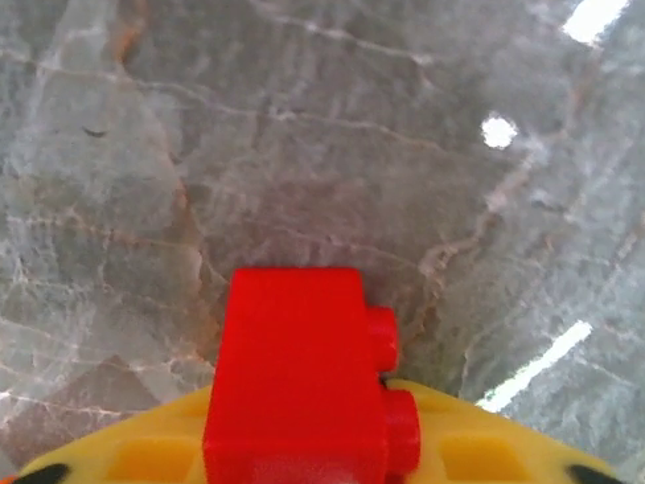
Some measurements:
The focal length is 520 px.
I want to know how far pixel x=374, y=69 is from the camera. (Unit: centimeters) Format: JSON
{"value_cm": 6.3}

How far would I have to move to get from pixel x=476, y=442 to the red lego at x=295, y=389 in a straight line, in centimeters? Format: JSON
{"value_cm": 2.6}

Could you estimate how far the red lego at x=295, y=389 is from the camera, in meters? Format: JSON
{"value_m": 0.064}

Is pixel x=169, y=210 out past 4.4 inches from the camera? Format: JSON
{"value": false}

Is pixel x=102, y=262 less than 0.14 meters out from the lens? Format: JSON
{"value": true}

